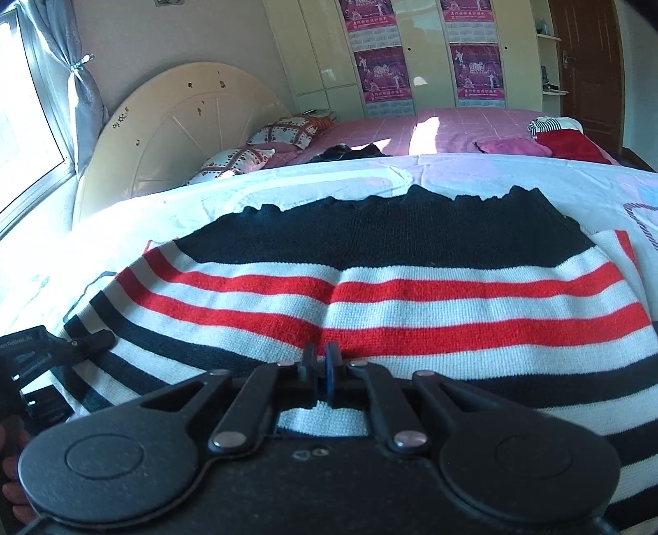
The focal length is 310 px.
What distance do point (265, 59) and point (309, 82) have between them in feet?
1.466

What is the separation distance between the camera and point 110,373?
0.612 feet

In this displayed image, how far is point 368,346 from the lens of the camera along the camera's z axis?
0.501ft

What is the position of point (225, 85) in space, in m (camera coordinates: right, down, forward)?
(-0.586, -1.172, 1.509)

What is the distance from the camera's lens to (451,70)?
178.8cm

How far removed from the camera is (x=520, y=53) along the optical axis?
1.456 meters

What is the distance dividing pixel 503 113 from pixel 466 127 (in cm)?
45.7

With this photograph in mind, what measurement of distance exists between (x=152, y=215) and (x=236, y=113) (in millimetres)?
1477

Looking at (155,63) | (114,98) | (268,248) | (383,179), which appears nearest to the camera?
(268,248)

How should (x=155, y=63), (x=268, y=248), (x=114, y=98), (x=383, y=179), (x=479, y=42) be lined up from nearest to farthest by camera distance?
1. (x=268, y=248)
2. (x=383, y=179)
3. (x=114, y=98)
4. (x=155, y=63)
5. (x=479, y=42)

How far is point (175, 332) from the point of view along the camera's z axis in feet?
0.666

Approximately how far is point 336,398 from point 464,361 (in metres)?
0.074

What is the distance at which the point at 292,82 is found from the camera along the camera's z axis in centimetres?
224.1

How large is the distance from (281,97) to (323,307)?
2.530 metres

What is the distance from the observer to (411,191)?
28.5cm

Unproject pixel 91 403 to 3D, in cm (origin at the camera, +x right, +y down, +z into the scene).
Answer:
(-17.6, 9.3, 16.9)

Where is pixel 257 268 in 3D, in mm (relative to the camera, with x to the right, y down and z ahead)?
(-51, -10, 235)

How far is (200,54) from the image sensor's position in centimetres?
133.3

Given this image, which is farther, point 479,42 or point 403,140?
point 479,42

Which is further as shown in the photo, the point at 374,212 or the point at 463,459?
the point at 374,212

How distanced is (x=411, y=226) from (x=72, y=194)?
1.253 metres

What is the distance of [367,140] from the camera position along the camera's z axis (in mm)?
1476

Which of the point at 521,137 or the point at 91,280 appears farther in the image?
the point at 521,137
